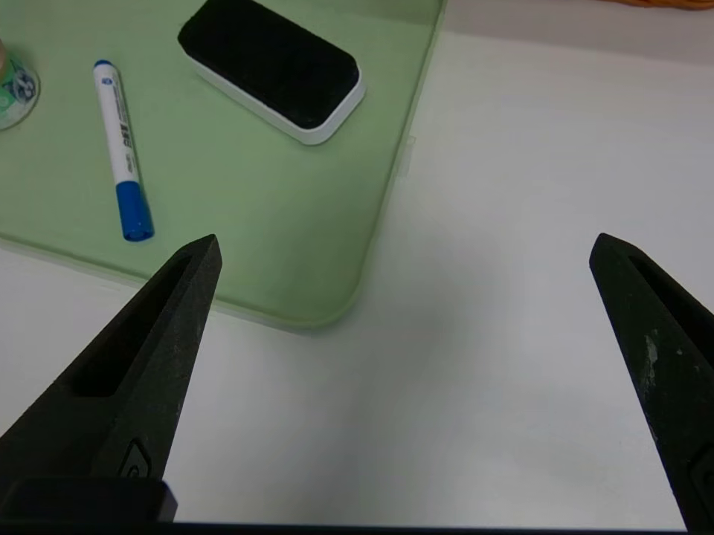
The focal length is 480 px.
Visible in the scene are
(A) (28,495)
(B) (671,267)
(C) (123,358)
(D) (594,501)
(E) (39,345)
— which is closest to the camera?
(A) (28,495)

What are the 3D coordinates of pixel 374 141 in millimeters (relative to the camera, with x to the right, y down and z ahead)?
(11, -81, 312)

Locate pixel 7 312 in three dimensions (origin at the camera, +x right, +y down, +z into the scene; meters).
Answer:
(-0.234, 0.030, 0.323)

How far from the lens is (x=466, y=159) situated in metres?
0.300

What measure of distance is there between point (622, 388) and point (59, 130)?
0.409m

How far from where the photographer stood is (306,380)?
0.279 meters

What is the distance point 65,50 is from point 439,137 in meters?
0.301

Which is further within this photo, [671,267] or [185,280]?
[671,267]

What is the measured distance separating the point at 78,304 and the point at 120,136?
0.380 ft

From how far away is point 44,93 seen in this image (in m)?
0.367

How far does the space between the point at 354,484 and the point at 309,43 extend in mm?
265

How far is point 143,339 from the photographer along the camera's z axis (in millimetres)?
89

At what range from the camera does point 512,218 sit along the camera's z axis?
0.286m

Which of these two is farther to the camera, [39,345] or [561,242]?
[39,345]

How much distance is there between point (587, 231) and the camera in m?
0.276

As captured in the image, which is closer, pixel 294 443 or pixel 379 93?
pixel 294 443

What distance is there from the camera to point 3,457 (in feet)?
0.204

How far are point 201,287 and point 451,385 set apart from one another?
0.190 metres

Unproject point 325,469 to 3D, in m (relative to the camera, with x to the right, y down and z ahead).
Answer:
(-0.017, 0.111, 0.264)

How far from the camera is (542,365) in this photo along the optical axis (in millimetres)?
261

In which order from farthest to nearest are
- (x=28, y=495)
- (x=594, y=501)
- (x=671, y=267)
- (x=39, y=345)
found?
(x=39, y=345) → (x=671, y=267) → (x=594, y=501) → (x=28, y=495)

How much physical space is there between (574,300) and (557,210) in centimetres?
5.4

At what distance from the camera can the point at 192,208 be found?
0.320m
